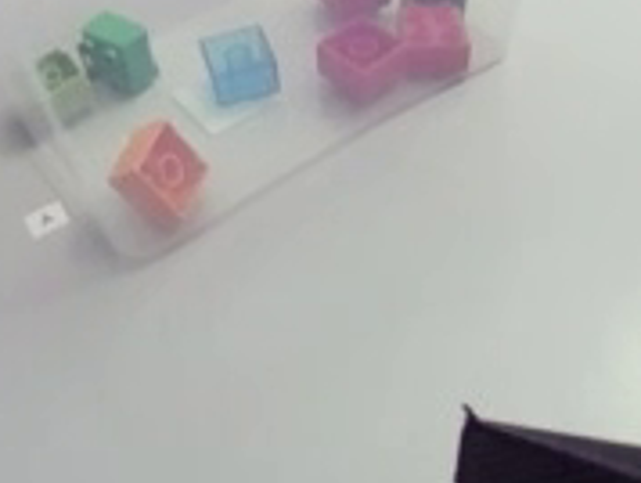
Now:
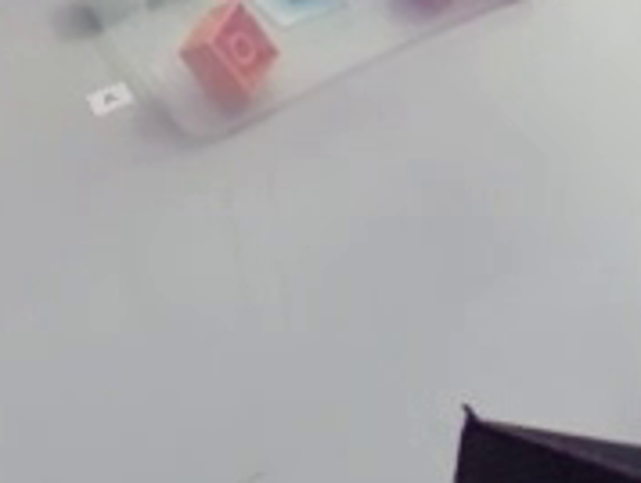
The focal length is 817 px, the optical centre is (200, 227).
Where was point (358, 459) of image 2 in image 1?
out of view
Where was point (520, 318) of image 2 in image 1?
[453, 427]
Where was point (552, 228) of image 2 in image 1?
[486, 331]
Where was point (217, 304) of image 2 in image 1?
[160, 428]
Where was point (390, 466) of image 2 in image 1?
out of view
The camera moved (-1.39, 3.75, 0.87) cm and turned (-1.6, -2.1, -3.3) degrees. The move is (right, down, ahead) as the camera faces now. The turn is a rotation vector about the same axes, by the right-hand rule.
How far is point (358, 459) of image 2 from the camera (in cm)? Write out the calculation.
Match in image 1: out of view, so can't triangulate
Depth ~ 24.4 cm
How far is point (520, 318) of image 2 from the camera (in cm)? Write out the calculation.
Match in image 1: (453, 427)
Lens distortion: too large to triangulate
Depth ~ 26.7 cm
